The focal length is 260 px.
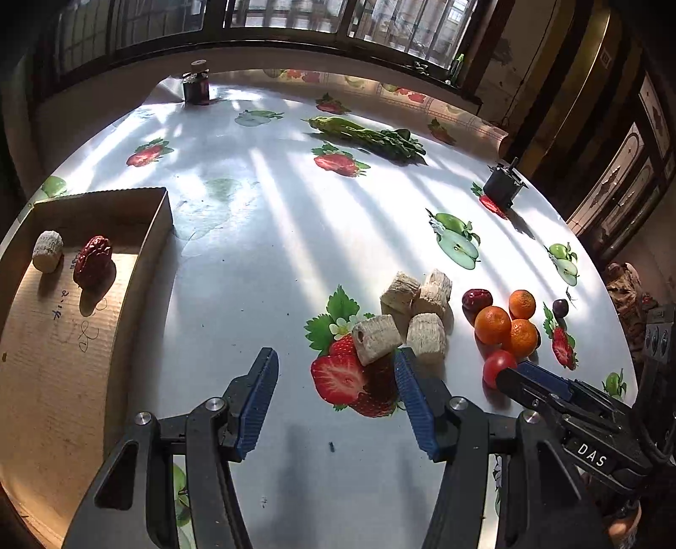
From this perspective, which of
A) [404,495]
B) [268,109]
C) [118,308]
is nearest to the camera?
[404,495]

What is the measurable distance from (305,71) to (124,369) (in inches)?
24.71

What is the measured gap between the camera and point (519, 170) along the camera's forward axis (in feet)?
3.45

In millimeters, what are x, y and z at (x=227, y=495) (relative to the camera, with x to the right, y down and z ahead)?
(-26, 50, 42)

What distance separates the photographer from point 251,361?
0.492 feet

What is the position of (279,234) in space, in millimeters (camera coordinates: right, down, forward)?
(-49, -42, 214)

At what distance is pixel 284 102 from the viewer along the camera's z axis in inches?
17.16

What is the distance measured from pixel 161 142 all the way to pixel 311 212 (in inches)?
10.82

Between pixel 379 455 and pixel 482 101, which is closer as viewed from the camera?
pixel 379 455

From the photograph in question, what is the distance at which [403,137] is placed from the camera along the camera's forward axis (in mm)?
377

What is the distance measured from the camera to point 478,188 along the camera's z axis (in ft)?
1.29

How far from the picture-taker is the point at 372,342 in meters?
0.15

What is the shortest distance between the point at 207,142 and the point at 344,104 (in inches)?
13.24

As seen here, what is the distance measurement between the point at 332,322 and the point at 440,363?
8.8 centimetres

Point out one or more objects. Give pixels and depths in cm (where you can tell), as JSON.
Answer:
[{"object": "dark jar", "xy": [196, 87], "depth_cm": 36.0}, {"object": "cardboard box", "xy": [84, 321]}, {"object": "round table", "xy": [295, 220], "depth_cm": 22.8}, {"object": "small black container", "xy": [503, 186], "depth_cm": 35.3}, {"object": "red date", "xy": [92, 260]}]

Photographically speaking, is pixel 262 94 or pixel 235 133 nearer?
pixel 235 133

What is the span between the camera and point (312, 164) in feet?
0.97

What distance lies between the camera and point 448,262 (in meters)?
0.24
